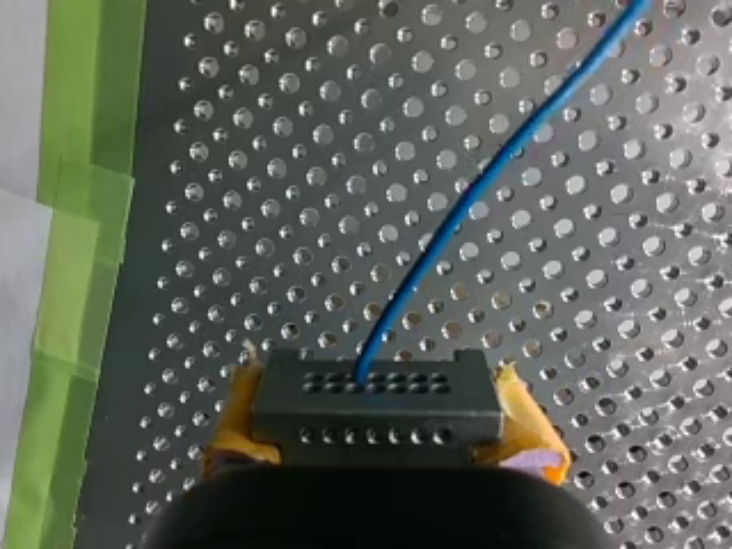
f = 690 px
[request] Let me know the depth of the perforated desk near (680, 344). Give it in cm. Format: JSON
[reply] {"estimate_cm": 32.3}
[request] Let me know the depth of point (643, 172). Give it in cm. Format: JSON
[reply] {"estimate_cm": 31.4}
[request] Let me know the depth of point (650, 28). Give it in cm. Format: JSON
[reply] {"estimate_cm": 29.9}
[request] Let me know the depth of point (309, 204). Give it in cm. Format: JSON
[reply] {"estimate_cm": 33.8}
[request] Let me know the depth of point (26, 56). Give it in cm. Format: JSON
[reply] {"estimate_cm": 34.7}
